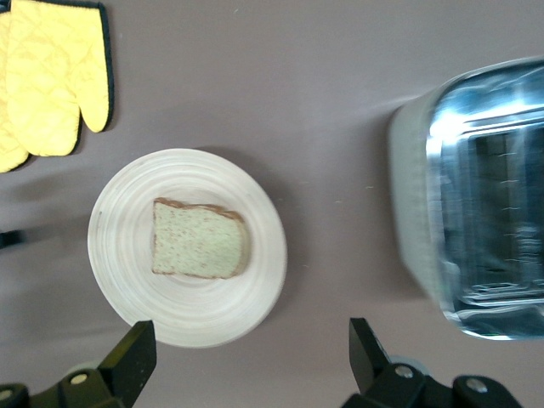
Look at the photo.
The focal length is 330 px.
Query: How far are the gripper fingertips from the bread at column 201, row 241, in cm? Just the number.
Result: 34.3
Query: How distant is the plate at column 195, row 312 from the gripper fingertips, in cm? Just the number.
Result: 39.1
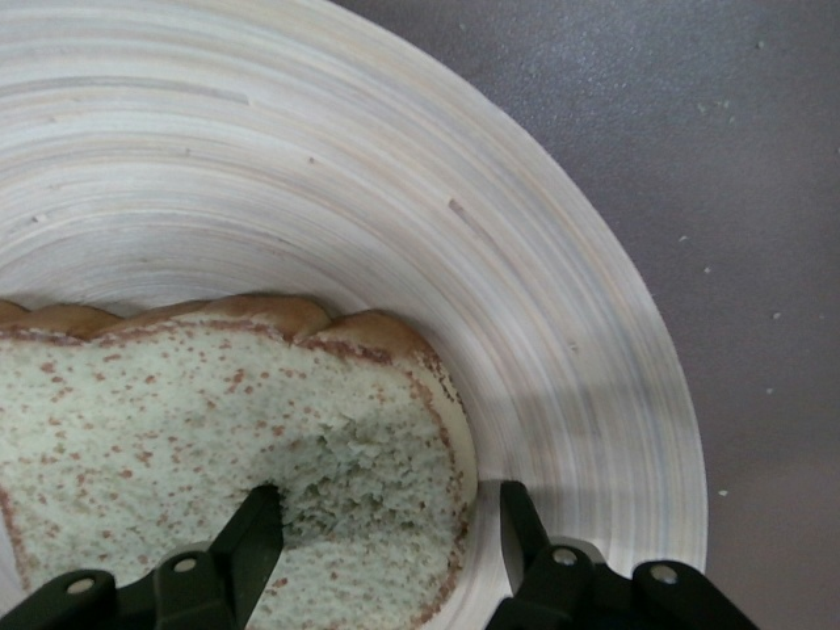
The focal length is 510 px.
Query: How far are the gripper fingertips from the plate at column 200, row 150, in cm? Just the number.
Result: 11.7
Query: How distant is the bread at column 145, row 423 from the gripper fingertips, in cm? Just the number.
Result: 7.7
